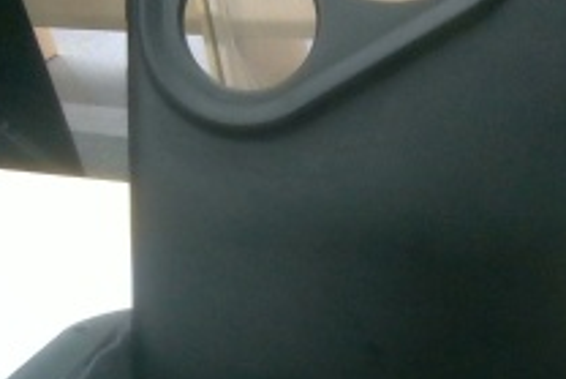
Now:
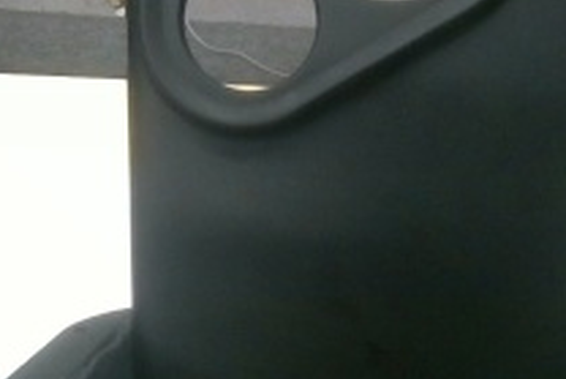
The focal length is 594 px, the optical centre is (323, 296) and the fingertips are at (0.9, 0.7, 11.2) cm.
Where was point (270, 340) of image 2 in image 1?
[477, 319]
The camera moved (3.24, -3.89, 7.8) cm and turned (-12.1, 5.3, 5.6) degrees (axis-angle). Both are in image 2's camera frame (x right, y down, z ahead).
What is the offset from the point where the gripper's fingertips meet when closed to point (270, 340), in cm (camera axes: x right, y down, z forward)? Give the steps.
In image 1: (477, 319)
Lens distortion: small
Corrected for the turn = (477, 319) rotated by (12.1, -5.3, -5.6) degrees = (417, 181)
Shift in y = 181 - 340 = -159 px
Pixels from centre = 181 - 296 = -115 px
Depth = (focal length * move down - pixels from centre * move ahead) / shift = (594 * (-3.89) - (-115) * 7.8) / (-159) = (-2310.66 - (-897)) / (-159) = -1413.66 / (-159) = 8.9 cm
Right of the camera = (x - centre x) * depth / focal length = (270 - 323) * 8.9 / 594 = -0.8 cm
Down from the camera = (y - centre y) * depth / focal length = (340 - 296) * 8.9 / 594 = 0.7 cm
From the fingertips = (right, down, depth) - fingertips = (-0.8, 0.7, 8.9) - (0.9, 0.7, 11.2) = (-1.7, 0.0, -2.3) cm
Between the fingers? yes
